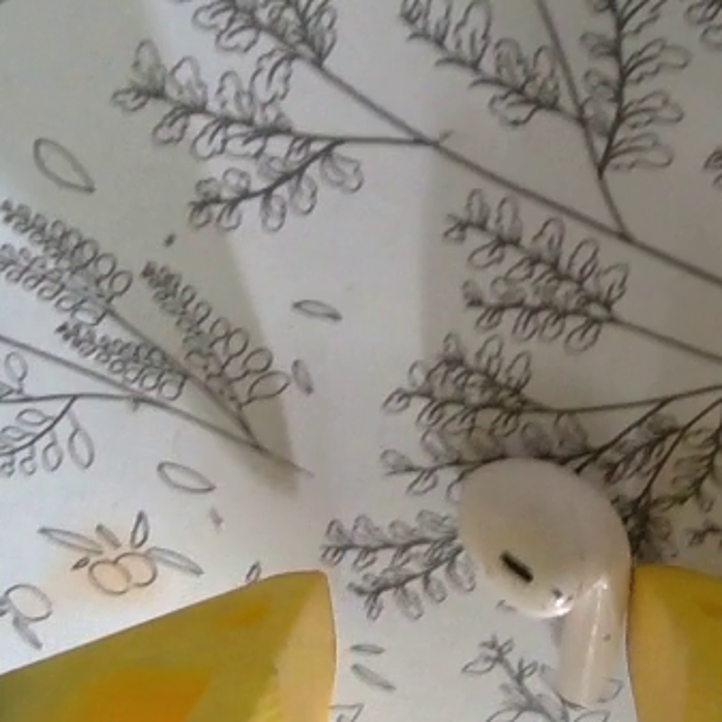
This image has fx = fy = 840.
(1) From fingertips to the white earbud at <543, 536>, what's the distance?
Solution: 14 millimeters
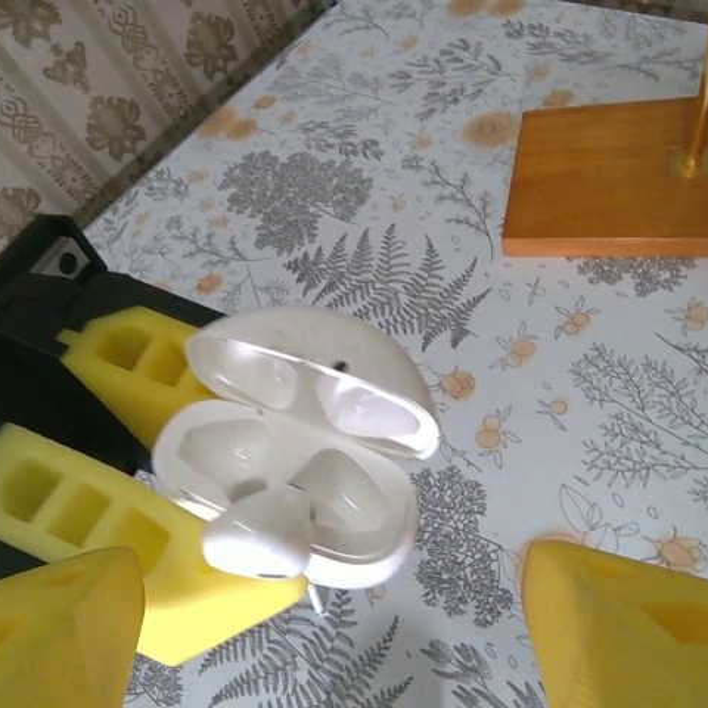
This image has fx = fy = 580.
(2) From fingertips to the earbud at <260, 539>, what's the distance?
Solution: 16 millimeters
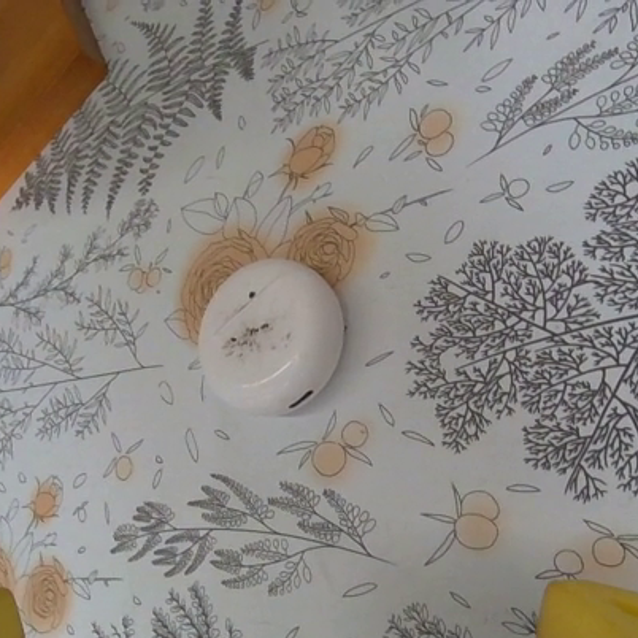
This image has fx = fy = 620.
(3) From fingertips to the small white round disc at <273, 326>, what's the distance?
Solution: 104 millimeters
